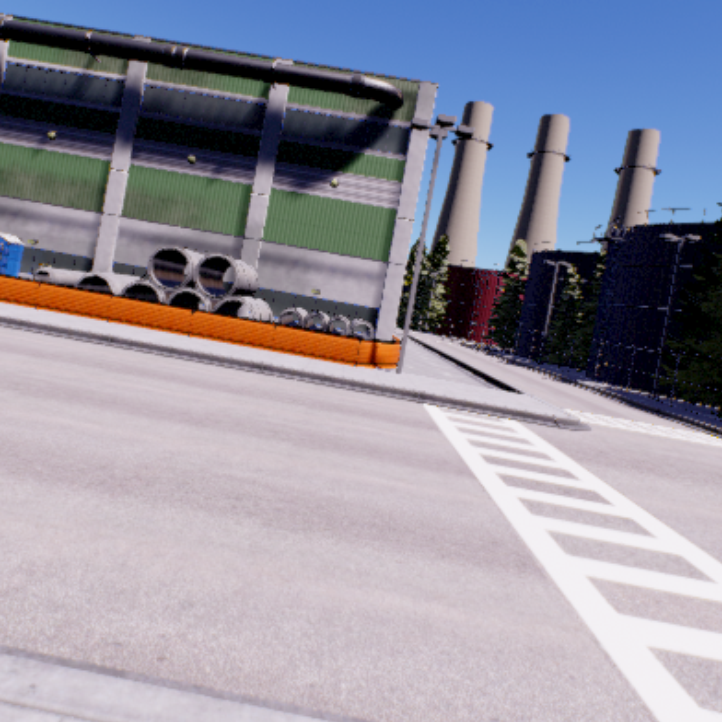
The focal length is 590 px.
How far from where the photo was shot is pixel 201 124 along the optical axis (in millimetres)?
30915

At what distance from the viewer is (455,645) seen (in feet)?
16.9

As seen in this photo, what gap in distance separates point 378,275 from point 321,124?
29.2 feet

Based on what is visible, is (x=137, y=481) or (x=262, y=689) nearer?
(x=262, y=689)

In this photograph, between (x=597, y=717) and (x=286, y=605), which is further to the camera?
(x=286, y=605)

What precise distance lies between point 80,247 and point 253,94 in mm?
12843

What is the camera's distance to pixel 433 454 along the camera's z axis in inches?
470

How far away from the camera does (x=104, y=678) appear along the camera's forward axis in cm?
343

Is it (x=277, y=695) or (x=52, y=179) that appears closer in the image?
(x=277, y=695)

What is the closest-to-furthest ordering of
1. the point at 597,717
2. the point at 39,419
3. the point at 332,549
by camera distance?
the point at 597,717 < the point at 332,549 < the point at 39,419

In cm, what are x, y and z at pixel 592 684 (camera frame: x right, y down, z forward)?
(179, 249, 504)

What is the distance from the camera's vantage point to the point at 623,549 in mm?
8467

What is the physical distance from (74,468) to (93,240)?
27.9 metres

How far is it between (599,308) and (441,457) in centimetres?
4302

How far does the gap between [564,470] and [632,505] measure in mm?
1904

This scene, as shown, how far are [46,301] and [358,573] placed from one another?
21.2 meters

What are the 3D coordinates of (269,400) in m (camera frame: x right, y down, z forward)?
(-2.22, 0.88, 14.21)

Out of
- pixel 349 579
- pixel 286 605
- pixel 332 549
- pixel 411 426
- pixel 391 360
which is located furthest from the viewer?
pixel 391 360

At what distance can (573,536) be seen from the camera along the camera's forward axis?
8583 millimetres

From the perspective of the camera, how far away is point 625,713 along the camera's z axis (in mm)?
4750

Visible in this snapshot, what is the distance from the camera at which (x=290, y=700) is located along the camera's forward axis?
406cm

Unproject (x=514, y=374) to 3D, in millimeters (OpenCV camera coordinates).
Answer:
(9806, 659, 39042)

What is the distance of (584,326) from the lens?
57717 millimetres
